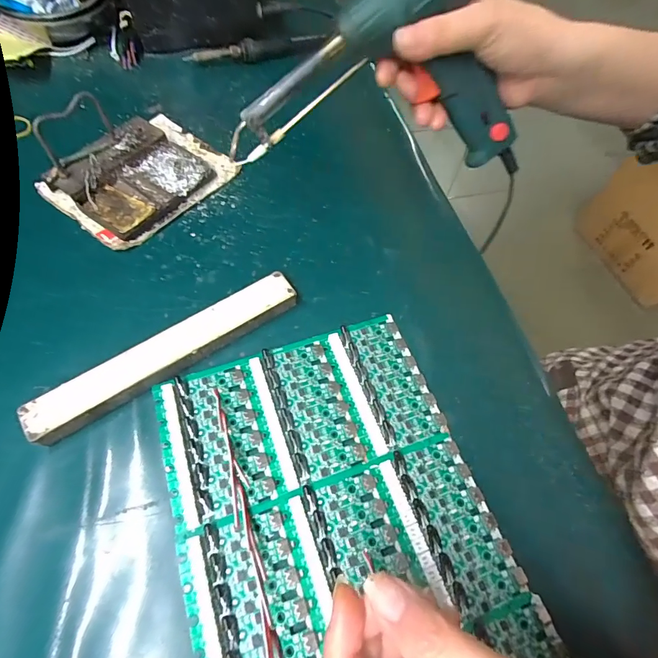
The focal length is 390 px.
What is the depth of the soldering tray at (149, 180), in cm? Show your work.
Endpoints: (41, 115), (178, 217)
Physical size ≈ 16.1 cm
Apparent size = √((178 - 41)² + (217 - 115)²) = 171 px
Depth = focal length × physical size / apparent size = 390 × 16.1 / 171 = 36.7 cm
